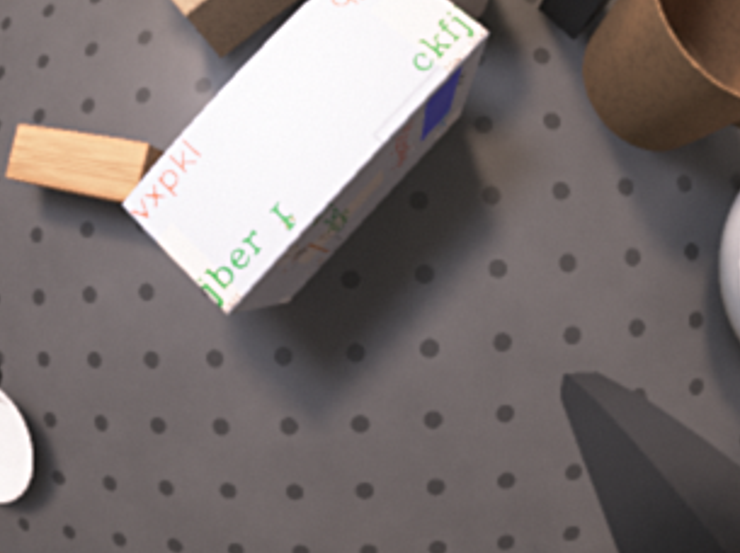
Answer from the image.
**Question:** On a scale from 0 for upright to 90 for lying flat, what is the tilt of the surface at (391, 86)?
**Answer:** approximately 90°

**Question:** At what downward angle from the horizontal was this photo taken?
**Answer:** approximately 87°

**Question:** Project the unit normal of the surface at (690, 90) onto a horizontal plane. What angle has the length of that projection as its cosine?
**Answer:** approximately 0°

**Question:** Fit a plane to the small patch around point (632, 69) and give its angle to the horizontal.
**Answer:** approximately 90°

